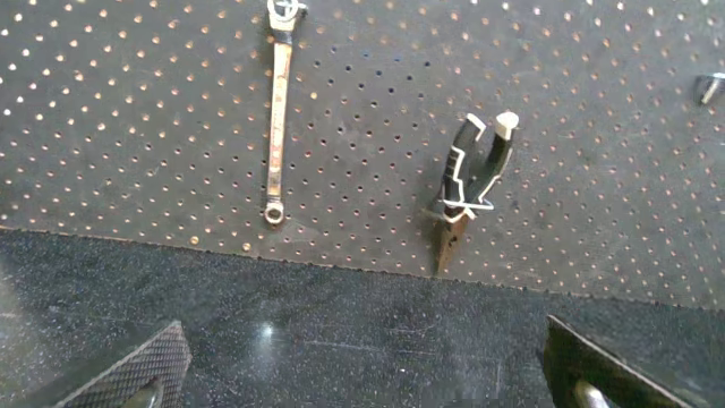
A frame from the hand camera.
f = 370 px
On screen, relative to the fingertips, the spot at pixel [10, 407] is lower.
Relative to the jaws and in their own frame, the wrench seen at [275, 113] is 3 inches to the left, 0 inches up and 9 inches forward.
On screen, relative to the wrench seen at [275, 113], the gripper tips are lower.
